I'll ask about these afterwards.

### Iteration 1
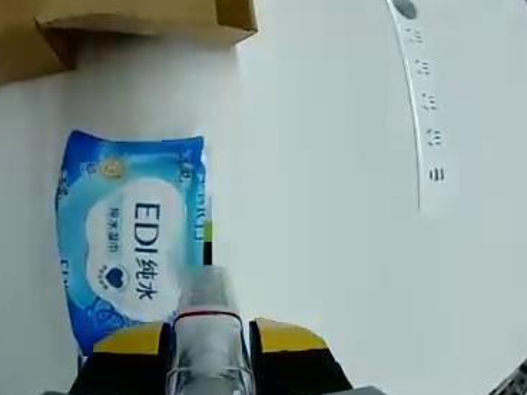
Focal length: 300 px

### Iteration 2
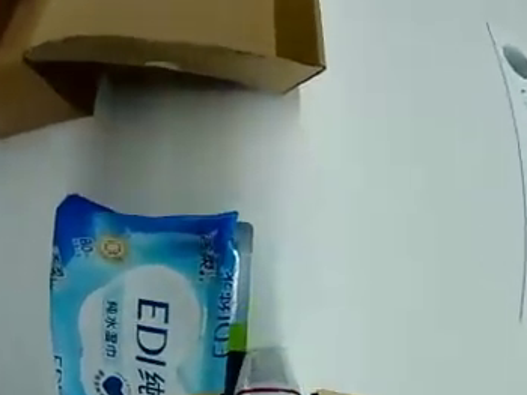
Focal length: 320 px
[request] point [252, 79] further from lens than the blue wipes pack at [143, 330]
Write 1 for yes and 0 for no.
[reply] 1
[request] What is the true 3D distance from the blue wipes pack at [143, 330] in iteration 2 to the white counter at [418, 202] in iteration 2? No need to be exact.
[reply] 189 millimeters
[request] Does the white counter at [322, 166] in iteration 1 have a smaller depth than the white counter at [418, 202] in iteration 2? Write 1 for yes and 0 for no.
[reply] 0
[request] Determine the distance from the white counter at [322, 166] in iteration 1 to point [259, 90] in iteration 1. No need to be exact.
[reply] 89 millimeters
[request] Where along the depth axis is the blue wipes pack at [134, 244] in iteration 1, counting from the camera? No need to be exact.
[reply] 199 millimeters
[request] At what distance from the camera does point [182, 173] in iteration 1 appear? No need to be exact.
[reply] 207 millimeters
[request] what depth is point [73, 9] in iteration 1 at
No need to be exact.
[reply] 143 millimeters
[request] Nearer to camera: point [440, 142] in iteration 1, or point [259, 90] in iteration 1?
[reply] point [259, 90] in iteration 1
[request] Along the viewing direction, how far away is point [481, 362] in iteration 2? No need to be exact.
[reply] 180 millimeters
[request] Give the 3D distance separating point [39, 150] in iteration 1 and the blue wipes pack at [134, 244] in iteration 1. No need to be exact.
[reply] 126 millimeters
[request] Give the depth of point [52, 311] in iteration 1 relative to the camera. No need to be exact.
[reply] 215 millimeters
